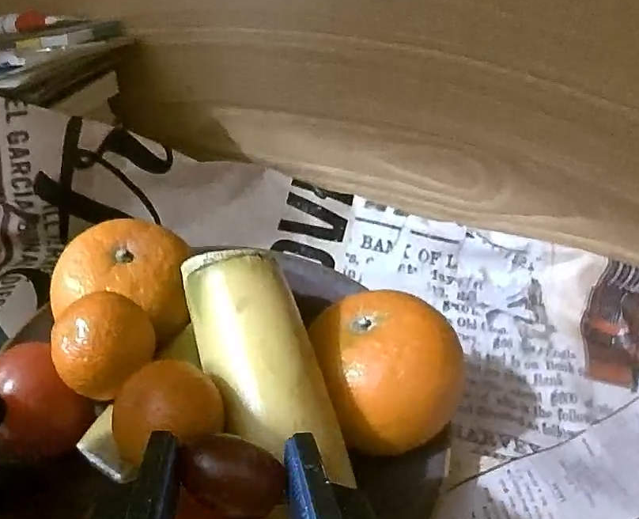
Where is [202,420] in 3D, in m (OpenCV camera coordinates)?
(-0.030, 0.042, 0.122)

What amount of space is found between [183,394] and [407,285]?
18.9 cm

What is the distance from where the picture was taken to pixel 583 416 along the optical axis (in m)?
0.214

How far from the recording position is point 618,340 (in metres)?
0.259

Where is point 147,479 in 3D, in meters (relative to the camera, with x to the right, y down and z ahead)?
(-0.034, 0.044, 0.087)

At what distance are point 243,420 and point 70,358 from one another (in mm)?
62

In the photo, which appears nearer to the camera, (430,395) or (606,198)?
(430,395)

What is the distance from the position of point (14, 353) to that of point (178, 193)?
16.2cm

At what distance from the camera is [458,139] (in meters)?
0.275

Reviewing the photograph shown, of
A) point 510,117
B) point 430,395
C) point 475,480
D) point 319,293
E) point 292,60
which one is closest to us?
point 430,395

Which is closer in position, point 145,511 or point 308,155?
point 145,511

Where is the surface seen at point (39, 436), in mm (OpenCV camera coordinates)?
(-96, 60, 142)

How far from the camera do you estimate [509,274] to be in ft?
0.958

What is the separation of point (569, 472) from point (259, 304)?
0.516 feet

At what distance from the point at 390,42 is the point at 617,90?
130mm

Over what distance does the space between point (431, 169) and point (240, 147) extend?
0.127 metres

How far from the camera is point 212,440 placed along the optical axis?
114 mm

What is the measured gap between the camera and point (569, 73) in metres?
0.230

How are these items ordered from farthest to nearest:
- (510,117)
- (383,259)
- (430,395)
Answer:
(383,259), (510,117), (430,395)

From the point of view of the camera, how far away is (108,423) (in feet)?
0.467

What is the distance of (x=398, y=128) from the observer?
283 mm

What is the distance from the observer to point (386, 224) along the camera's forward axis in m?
0.310

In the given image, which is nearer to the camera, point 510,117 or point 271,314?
point 271,314
